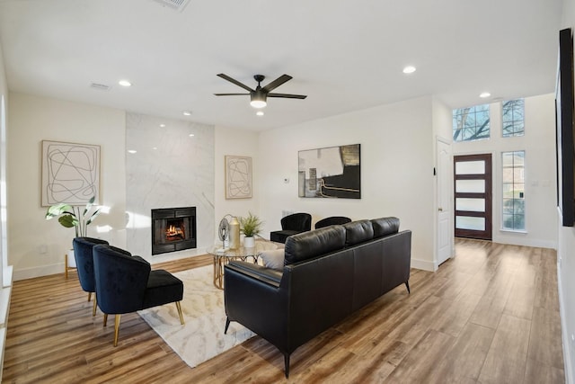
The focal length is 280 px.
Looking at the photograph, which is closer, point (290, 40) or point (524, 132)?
point (290, 40)

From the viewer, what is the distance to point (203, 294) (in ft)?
12.0

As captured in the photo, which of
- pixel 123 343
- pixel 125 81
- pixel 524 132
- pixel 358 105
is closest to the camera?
pixel 123 343

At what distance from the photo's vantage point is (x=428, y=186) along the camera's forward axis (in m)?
4.42

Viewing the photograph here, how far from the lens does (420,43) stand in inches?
110

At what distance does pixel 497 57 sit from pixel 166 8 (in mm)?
3429

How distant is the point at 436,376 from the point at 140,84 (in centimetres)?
451

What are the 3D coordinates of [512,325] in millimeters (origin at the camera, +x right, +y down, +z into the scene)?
(2225, 1315, 2752)

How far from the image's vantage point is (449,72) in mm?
3494

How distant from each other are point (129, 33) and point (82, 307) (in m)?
3.04

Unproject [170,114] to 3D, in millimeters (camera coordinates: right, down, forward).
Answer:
(-2248, -1481, 5336)

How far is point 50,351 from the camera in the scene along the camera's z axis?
7.82ft

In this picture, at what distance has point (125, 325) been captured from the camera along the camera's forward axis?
2832 mm

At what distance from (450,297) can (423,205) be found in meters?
1.51

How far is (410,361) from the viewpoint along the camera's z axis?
7.25 ft

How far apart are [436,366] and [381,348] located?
1.36ft

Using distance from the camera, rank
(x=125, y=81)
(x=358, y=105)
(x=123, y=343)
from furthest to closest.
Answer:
(x=358, y=105) > (x=125, y=81) > (x=123, y=343)

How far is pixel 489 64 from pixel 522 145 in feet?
12.5

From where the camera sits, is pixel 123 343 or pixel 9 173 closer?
pixel 123 343

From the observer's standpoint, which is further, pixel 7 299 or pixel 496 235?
pixel 496 235

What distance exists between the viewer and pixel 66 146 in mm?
4480

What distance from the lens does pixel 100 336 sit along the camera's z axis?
260 cm

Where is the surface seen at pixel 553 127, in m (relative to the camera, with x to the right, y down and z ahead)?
(5.44, -1.32, 5.68)
